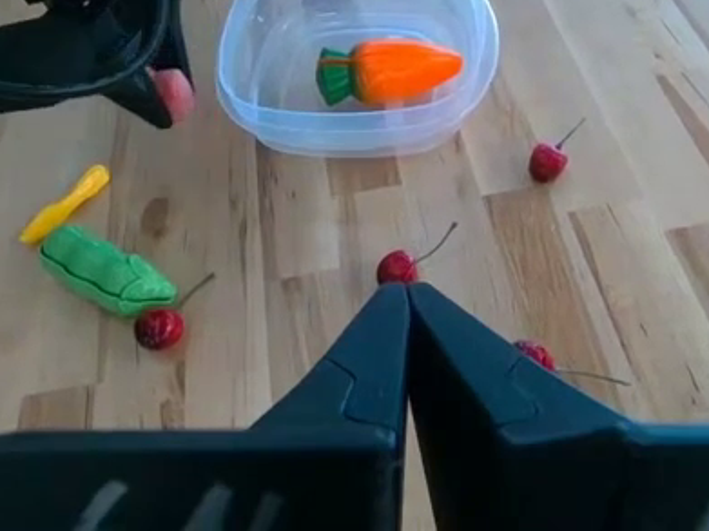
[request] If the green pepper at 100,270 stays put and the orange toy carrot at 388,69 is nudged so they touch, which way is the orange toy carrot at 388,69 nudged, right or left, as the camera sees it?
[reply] left
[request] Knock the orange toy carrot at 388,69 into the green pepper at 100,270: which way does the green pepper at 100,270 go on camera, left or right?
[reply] left
